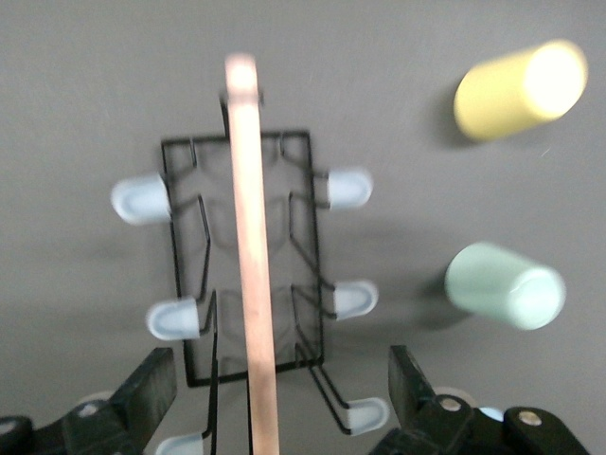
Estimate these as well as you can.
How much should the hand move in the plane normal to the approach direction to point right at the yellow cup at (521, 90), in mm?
Move 187 millimetres to the right and 165 millimetres up.
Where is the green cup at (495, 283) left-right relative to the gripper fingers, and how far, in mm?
Around 182 millimetres to the right.
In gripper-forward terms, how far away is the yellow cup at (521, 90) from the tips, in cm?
Looks like 15.0 centimetres.
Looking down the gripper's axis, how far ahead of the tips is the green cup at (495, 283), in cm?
Roughly 16.8 centimetres.
